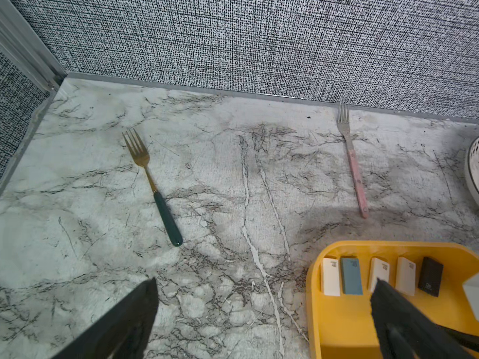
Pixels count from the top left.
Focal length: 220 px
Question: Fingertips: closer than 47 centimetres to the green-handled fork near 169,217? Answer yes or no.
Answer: yes

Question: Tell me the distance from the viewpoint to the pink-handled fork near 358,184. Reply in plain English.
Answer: The scene depth at the pink-handled fork near 358,184 is 36.6 centimetres.

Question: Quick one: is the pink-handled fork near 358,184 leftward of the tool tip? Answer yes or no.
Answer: no

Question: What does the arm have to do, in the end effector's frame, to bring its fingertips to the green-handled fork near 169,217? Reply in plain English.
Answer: In gripper coordinates, the offset from the fingertips to the green-handled fork near 169,217 is 12.8 centimetres left, 11.4 centimetres down and 18.6 centimetres forward.

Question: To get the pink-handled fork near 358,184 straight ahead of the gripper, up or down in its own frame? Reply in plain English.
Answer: To aim directly at the pink-handled fork near 358,184, the end effector must shift, in its own frame, down.

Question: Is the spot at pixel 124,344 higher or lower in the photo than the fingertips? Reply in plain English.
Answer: In the photo, the spot at pixel 124,344 appears lower than the fingertips.

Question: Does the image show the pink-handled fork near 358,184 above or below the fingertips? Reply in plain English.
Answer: In the image, the pink-handled fork near 358,184 is above the fingertips.

